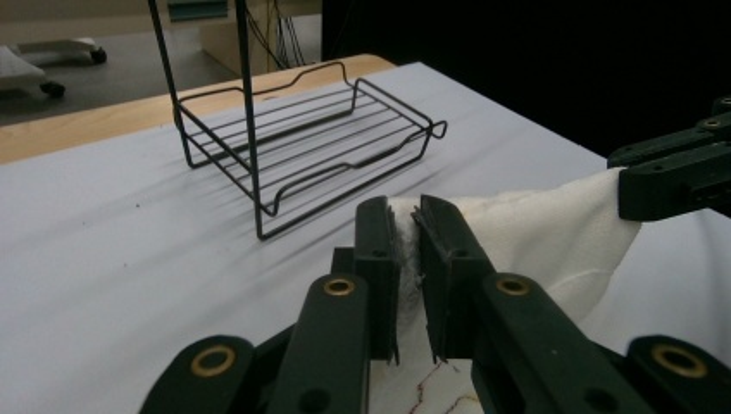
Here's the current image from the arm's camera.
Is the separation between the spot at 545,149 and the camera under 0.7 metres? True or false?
true

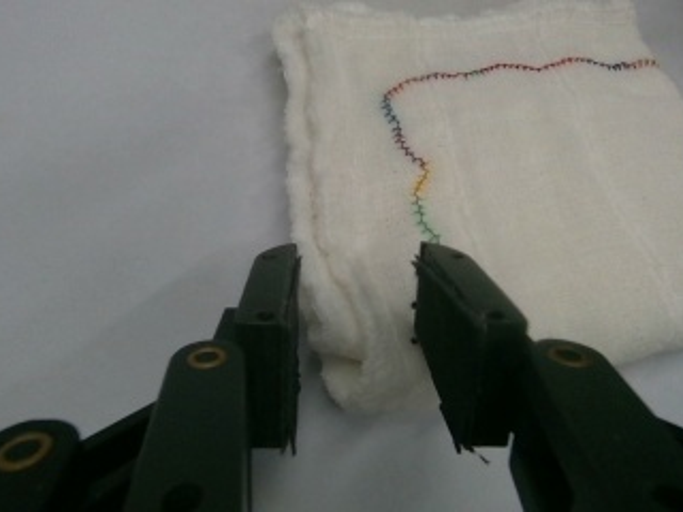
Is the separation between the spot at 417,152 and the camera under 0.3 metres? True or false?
true

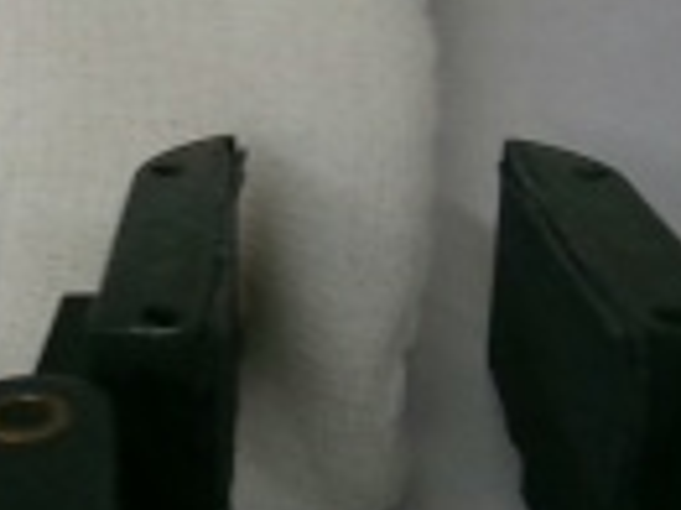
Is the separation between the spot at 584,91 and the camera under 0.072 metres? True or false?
false

